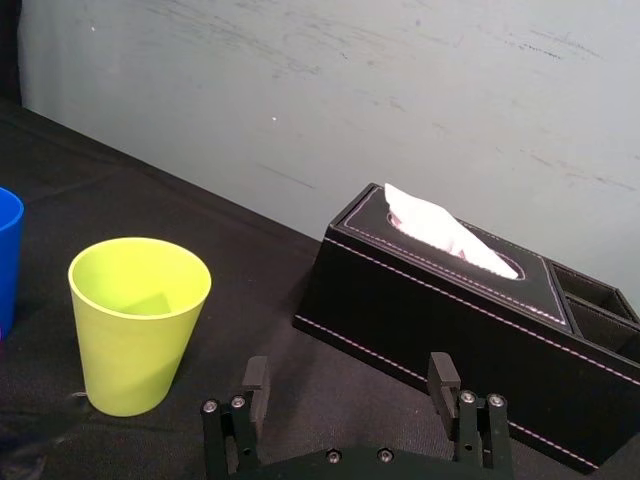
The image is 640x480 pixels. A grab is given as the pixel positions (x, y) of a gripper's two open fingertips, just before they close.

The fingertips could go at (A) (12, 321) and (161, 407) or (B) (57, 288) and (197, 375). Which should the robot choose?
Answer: B

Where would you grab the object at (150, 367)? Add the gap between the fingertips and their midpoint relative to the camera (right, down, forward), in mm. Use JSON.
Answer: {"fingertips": [[43, 314], [222, 319]], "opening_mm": 85, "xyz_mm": [-96, 37, 204]}

